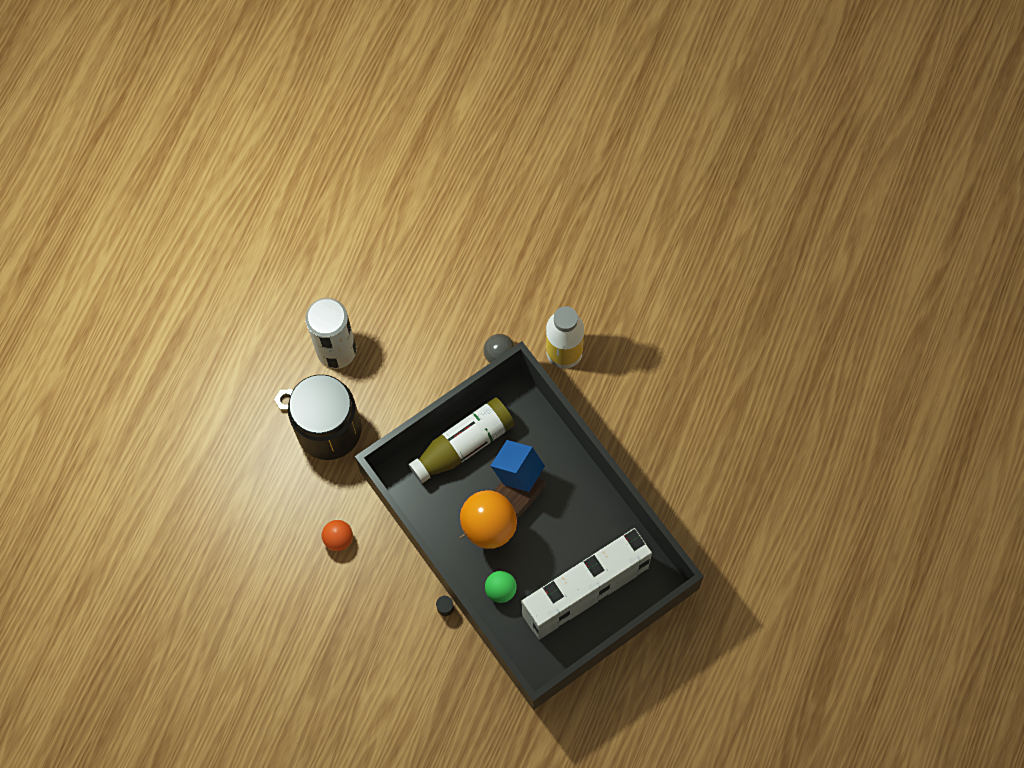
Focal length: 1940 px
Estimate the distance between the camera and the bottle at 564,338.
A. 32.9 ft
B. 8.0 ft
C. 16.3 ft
B
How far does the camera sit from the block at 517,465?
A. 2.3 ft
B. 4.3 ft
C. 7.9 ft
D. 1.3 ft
C
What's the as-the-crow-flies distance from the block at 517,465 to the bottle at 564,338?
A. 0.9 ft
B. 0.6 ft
B
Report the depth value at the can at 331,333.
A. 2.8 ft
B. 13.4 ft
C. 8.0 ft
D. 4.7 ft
C
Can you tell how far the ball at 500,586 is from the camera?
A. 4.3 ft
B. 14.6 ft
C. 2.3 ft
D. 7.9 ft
D
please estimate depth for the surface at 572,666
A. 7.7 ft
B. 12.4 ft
A
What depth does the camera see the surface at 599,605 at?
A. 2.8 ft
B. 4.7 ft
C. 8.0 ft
C
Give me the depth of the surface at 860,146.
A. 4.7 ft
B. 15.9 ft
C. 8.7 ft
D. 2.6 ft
C
